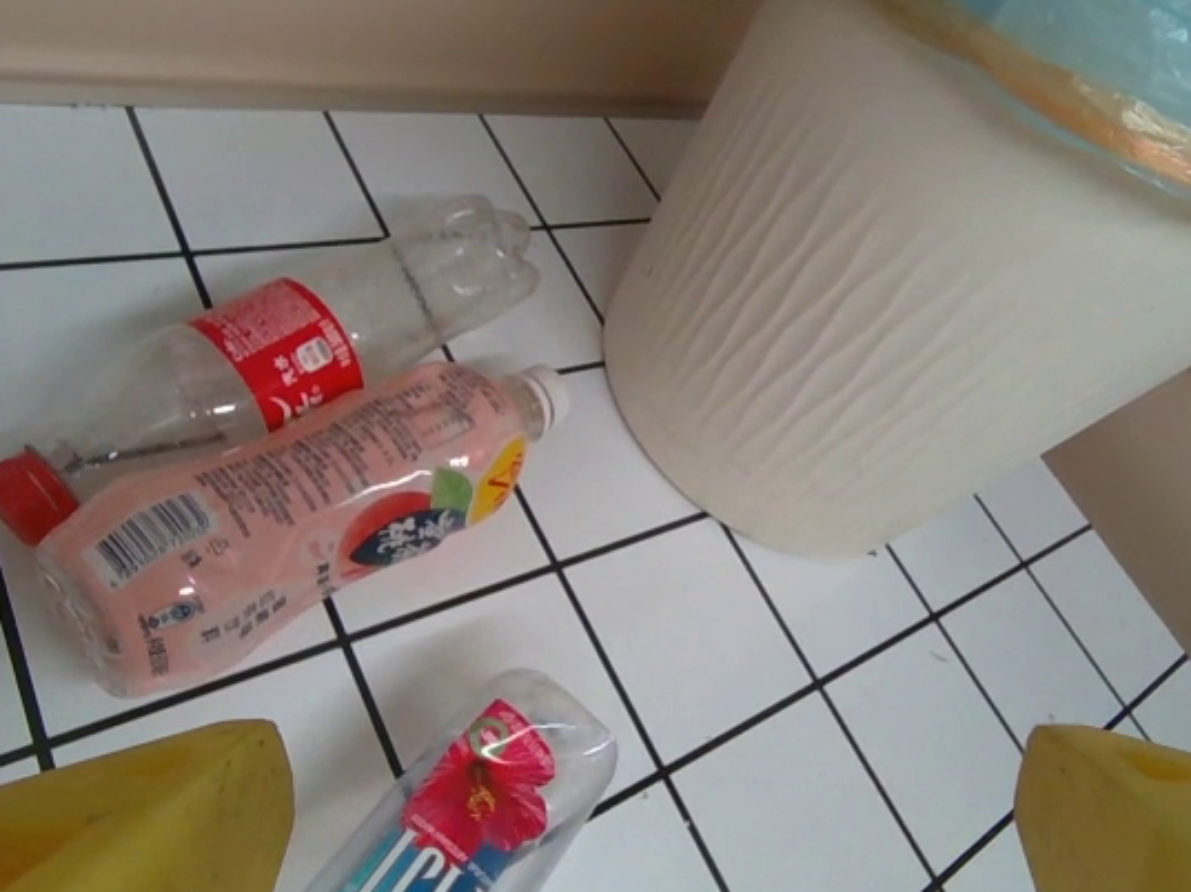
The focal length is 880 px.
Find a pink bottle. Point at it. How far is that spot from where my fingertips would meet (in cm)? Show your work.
Where the fingertips would meet: at (654, 766), depth ≈ 9.4 cm
Pink bottle: at (189, 562), depth ≈ 26.6 cm
Forward = object depth − fingertip depth = 26.6 − 9.4 = 17.2 cm
Right of the fingertips ≈ -13.9 cm
Down from the fingertips ≈ 0.1 cm
Distance = √(forward² + right² + down²) = √(17.2² + (-13.9)² + 0.1²) = 22.1 cm
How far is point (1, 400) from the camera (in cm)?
33.0
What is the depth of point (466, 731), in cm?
28.5
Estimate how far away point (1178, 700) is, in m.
0.541
